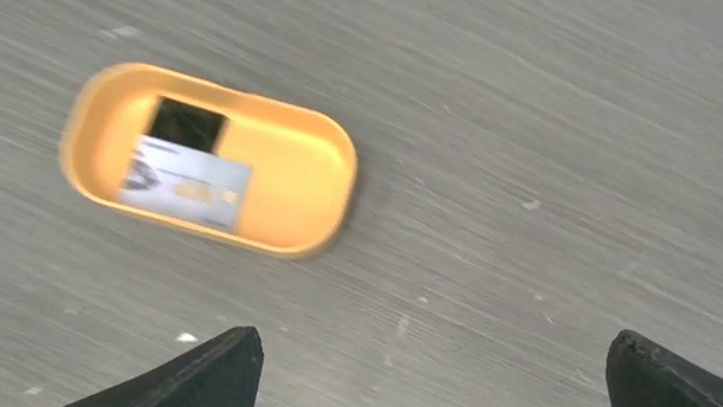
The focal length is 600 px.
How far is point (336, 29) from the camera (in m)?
0.474
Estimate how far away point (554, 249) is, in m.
0.462
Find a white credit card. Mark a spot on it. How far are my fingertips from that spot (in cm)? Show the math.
Where the fingertips would meet: at (428, 341), depth: about 14.9 cm
White credit card: at (185, 184), depth: about 43.6 cm
Ahead = object depth - fingertip depth = 43.6 - 14.9 = 28.7 cm
Right of the fingertips: about -18.3 cm
Down from the fingertips: about -8.0 cm
Distance = sqrt(ahead^2 + right^2 + down^2) = sqrt(28.7^2 + (-18.3)^2 + (-8.0)^2) = 35.0 cm
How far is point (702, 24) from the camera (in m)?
0.508
